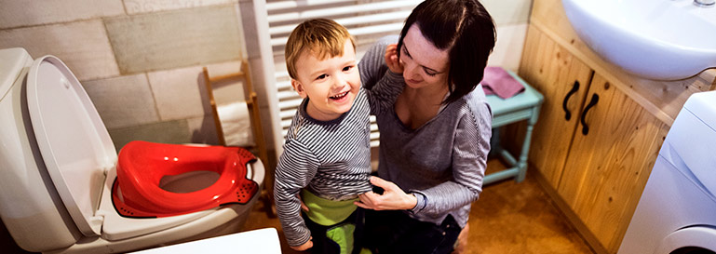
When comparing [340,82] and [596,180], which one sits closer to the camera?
[340,82]

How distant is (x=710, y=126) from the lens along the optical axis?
41.1 inches

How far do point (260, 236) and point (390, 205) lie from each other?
306mm

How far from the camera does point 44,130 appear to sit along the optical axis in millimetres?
1128

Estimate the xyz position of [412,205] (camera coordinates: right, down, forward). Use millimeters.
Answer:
(126, 180, 1151)

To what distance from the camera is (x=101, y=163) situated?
147 centimetres

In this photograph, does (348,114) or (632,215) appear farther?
(632,215)

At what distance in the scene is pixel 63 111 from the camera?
1297 millimetres

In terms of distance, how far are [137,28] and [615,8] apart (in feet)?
4.71

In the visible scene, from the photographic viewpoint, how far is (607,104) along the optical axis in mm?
1514

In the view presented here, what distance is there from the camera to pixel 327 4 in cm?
157

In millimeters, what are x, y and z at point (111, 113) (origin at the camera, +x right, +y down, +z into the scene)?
(-817, -46, 1659)

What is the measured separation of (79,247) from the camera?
132cm

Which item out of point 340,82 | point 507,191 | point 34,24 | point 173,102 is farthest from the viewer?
point 507,191

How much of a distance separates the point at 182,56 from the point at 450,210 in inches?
38.0

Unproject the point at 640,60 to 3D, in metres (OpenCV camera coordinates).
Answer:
(0.70, -0.16, 1.24)

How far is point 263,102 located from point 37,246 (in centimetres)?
80

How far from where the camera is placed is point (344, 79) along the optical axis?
985mm

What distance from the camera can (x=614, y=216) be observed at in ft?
5.12

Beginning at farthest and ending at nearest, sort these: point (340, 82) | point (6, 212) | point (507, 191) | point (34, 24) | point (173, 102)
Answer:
point (507, 191) > point (173, 102) > point (34, 24) > point (6, 212) > point (340, 82)

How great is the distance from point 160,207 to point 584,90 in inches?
52.2

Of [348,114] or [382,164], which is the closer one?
[348,114]

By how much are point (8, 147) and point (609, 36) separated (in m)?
1.44
